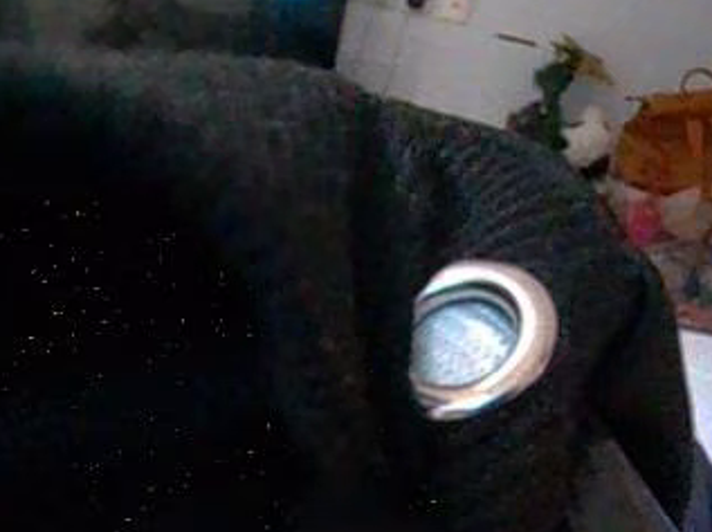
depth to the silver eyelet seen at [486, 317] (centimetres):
6.8
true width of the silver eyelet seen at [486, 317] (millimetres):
10
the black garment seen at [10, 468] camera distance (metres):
0.070
